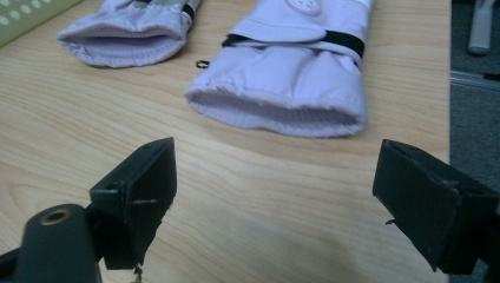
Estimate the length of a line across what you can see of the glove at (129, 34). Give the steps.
Physical size ≈ 11.5 cm
Edges: (59, 34), (185, 34)
Size in the image = 185 - 59 = 126 px
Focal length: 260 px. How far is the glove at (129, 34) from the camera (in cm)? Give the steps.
Distance = focal length · physical size / size in the image = 260 · 11.5 / 126 = 23.7 cm
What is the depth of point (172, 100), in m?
0.20
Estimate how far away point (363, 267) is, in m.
0.11
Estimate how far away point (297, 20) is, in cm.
18.6
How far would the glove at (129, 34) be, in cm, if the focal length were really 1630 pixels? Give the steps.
Distance = focal length · physical size / size in the image = 1630 · 11.5 / 126 = 148.8 cm
